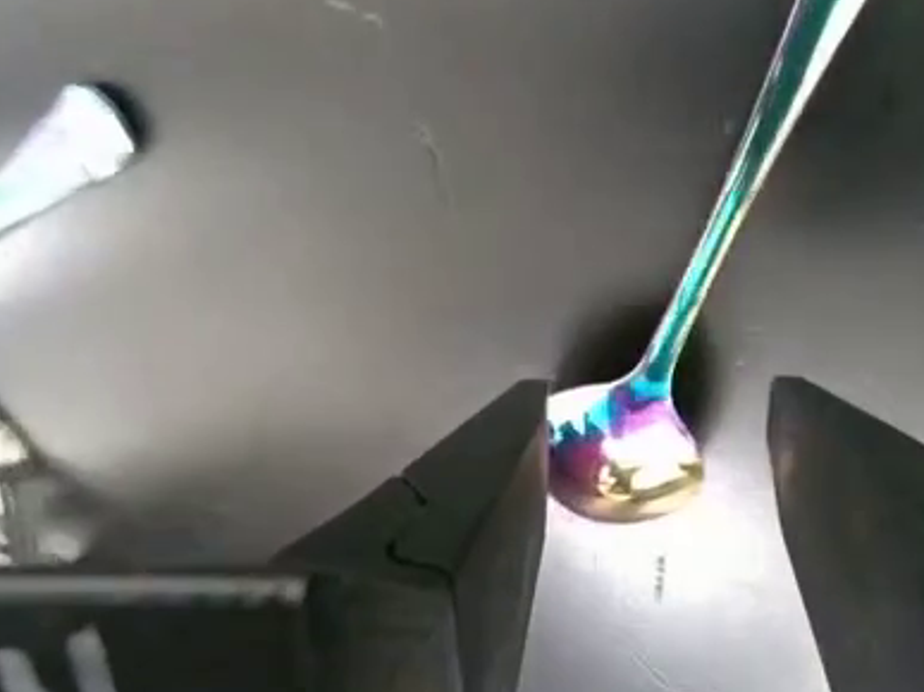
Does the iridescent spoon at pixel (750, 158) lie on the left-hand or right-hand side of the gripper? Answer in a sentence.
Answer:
I'm going with right.
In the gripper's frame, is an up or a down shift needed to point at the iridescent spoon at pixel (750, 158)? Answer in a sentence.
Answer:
Go up.
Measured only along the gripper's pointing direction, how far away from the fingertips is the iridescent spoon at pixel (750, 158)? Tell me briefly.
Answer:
About 3.1 cm, forward only.
